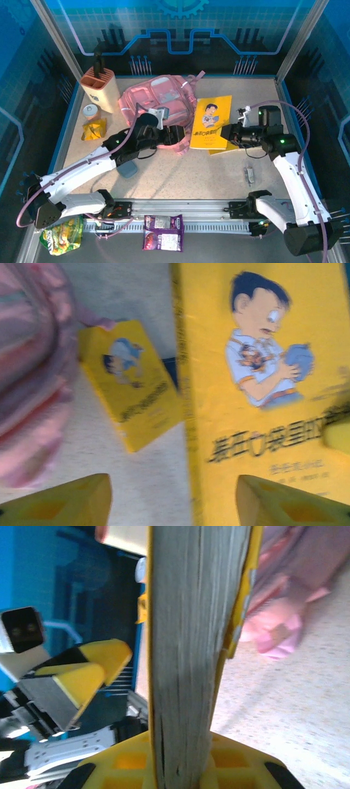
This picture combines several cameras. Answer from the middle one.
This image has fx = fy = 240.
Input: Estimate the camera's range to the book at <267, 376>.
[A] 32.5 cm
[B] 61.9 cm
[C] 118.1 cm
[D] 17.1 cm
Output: D
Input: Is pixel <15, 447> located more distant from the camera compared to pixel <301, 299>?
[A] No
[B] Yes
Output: B
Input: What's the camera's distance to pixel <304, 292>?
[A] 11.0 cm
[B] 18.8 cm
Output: B
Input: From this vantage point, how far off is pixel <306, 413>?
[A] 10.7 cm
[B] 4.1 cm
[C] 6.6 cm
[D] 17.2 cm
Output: D
